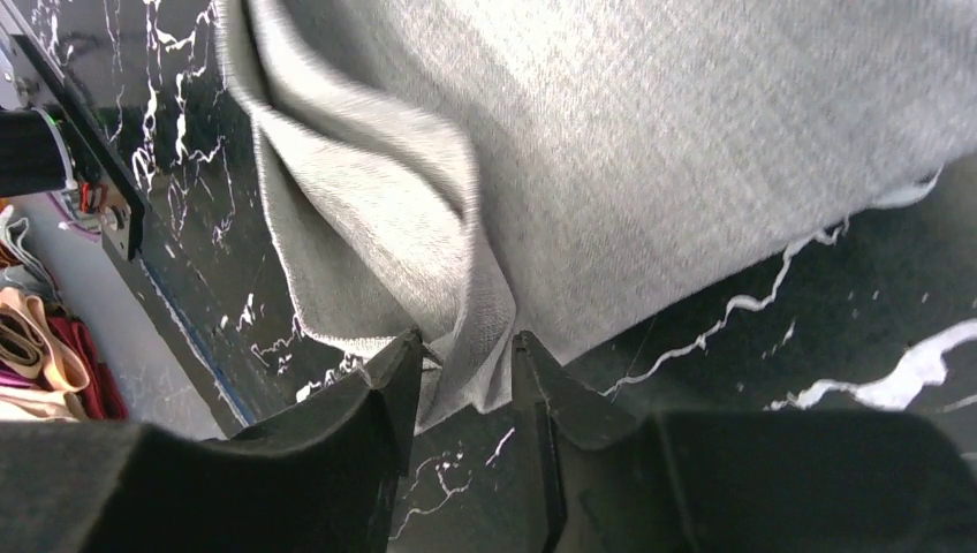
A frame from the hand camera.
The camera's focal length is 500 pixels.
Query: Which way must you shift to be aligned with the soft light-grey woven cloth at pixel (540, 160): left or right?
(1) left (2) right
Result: (2) right
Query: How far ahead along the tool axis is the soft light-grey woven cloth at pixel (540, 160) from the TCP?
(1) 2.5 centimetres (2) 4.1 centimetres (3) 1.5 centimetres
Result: (2) 4.1 centimetres
